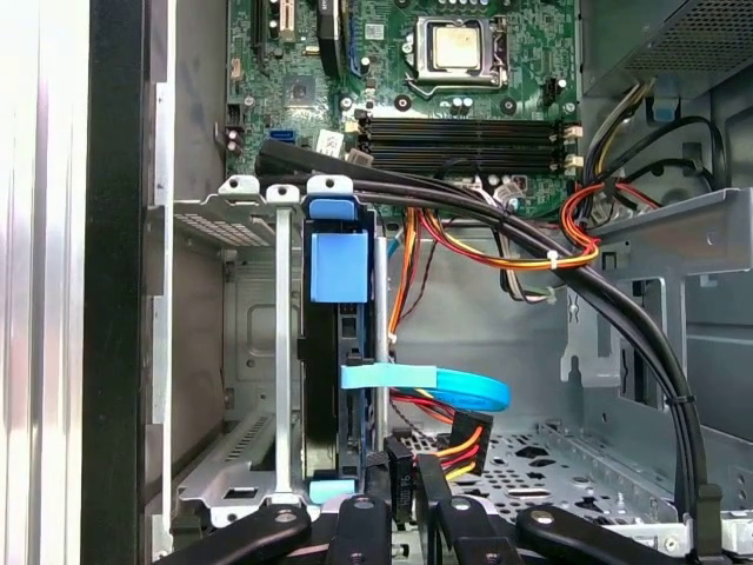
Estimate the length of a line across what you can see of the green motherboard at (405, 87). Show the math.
Real size ≈ 24.5 cm
Edges: (227, 87), (575, 87)
Apparent size = 575 − 227 = 348 px
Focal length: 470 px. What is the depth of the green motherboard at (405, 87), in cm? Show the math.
Distance = focal length × real size / apparent size = 470 × 24.5 / 348 = 33.1 cm
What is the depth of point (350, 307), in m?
0.18
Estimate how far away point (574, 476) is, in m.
0.24
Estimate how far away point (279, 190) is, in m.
0.18
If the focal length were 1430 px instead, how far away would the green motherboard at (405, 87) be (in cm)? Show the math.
Distance = focal length × real size / apparent size = 1430 × 24.5 / 348 = 100.7 cm
